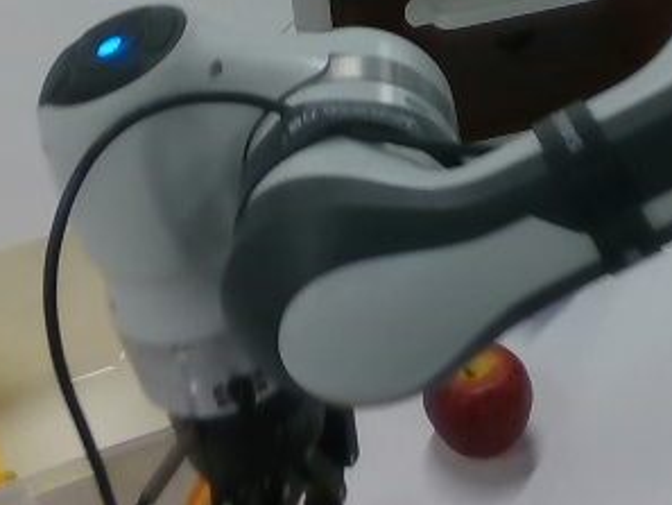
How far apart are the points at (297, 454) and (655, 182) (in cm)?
26.8
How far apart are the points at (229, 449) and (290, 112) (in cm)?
19.0
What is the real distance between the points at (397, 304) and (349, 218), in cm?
3.5
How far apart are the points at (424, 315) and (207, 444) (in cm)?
20.8
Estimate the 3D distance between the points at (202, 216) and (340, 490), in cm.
25.2
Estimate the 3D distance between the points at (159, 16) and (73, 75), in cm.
4.4
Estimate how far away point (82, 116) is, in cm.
56.0
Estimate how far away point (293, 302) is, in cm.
50.0
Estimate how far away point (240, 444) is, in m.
0.658
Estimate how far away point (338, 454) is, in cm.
77.2
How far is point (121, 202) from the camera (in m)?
0.574
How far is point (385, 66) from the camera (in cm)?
59.0
